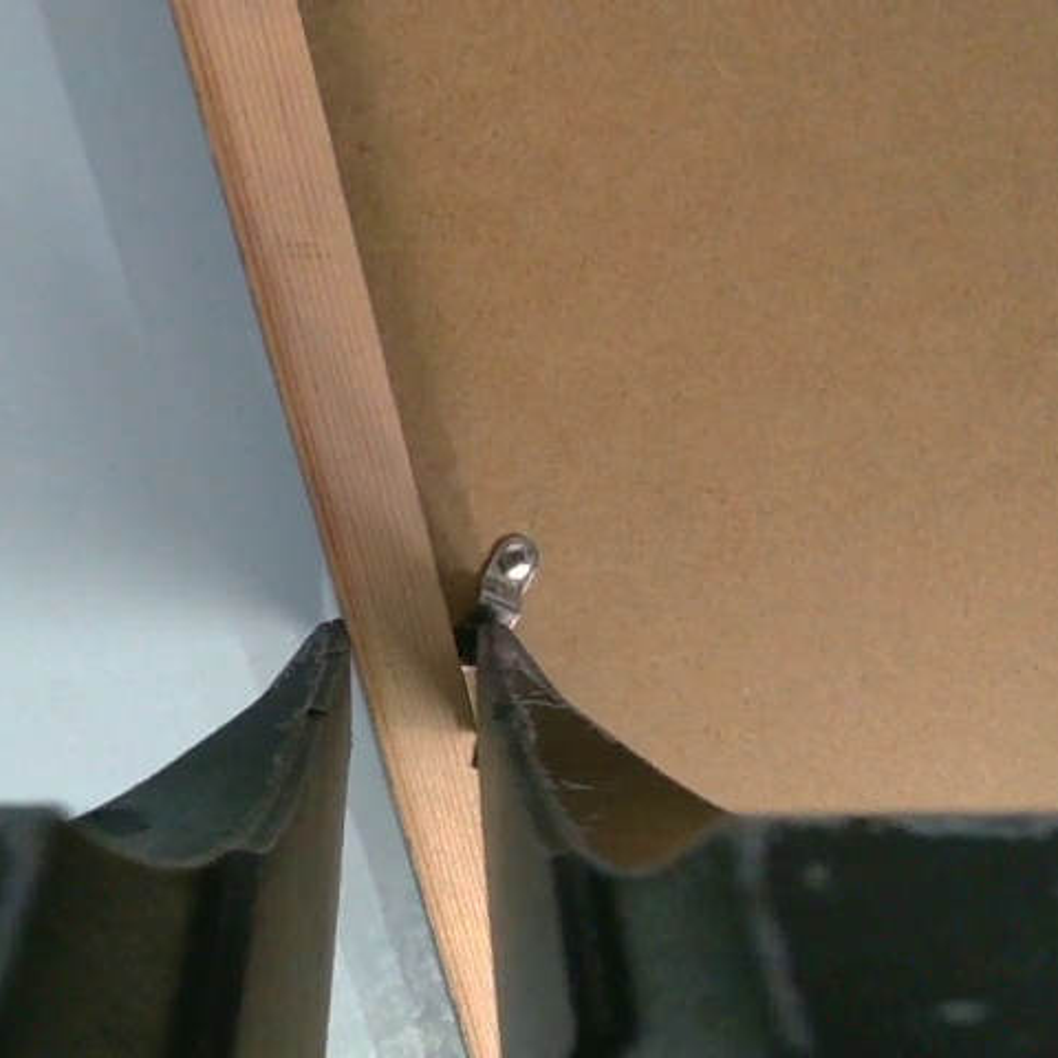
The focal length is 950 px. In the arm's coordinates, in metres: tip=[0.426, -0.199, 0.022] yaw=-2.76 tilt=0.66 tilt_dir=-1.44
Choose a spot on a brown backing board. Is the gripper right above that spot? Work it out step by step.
Brown backing board: pixel (865, 281)
Going straight down, the gripper lands at: (417, 651)
Error right in the image: about 0.073 m
Error up in the image: about 0.057 m
Image right, in the arm's axes = (cos(yaw), sin(yaw)) = (cos(-2.76), sin(-2.76)) = (-0.928, -0.372)
Image up, in the arm's axes = (-sin(yaw), cos(yaw)) = (0.372, -0.928)
Move = error right * image right + error up * image up = 0.073 * (-0.928, -0.372) + 0.057 * (0.372, -0.928) = (-0.047, -0.080) m
New position = tip + move = (0.426, -0.199) + (-0.047, -0.080) = (0.379, -0.279) m
Length of the move = sqrt((-0.047)^2 + (-0.080)^2) = 0.093 m
Lined up (within 0.02 m)? 0.093 >= 0.02, so no
